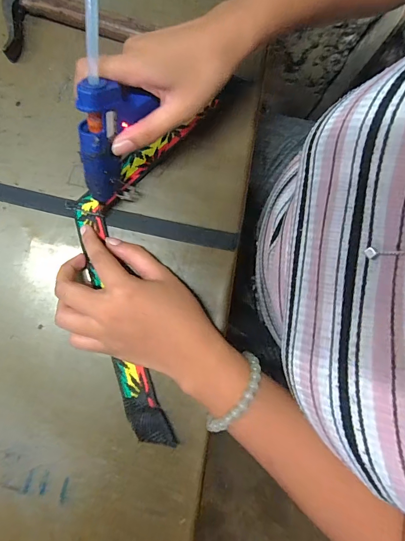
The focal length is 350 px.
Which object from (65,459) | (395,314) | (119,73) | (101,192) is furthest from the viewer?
(65,459)

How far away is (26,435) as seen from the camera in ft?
1.012

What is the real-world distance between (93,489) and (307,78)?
0.796m

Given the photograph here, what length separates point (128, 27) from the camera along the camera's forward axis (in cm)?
31.1

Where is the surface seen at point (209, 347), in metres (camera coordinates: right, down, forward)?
(0.004, 0.053, 0.282)

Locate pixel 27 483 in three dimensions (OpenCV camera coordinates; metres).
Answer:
(-0.140, 0.162, 0.307)

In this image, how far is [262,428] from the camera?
0.294 m

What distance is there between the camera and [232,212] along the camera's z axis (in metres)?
0.331

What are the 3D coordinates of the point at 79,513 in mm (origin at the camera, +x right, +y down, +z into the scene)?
(-99, 183, 312)

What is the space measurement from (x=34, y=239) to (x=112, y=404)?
0.158 meters

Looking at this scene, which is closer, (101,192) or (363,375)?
(363,375)

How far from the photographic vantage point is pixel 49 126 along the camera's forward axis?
317 millimetres

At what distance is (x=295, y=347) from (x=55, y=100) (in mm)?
308

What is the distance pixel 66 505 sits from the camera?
12.22 inches

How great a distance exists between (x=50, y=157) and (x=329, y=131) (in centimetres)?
24.8

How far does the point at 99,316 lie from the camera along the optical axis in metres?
0.272

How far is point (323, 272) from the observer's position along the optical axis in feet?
0.715

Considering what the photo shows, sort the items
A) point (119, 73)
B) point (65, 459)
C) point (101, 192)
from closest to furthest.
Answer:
point (119, 73) → point (101, 192) → point (65, 459)

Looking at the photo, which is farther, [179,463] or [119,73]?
[179,463]

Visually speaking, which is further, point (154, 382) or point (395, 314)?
point (154, 382)

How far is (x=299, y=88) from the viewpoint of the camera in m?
0.770

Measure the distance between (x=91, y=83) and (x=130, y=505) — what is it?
1.052 feet

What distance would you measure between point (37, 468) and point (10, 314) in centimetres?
12.2
